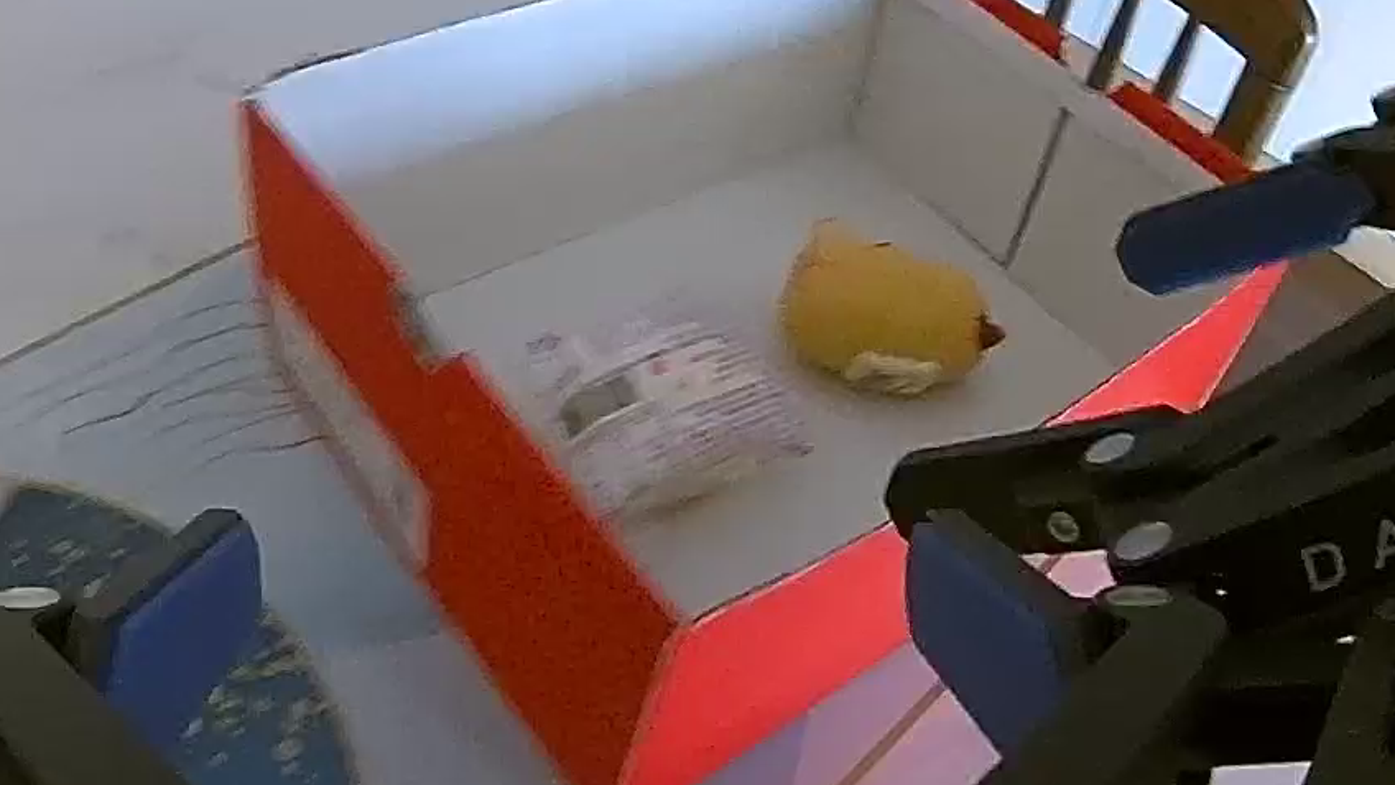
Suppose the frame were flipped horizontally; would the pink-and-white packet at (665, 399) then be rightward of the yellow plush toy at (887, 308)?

yes

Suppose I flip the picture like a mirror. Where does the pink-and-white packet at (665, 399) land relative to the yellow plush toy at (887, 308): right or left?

right

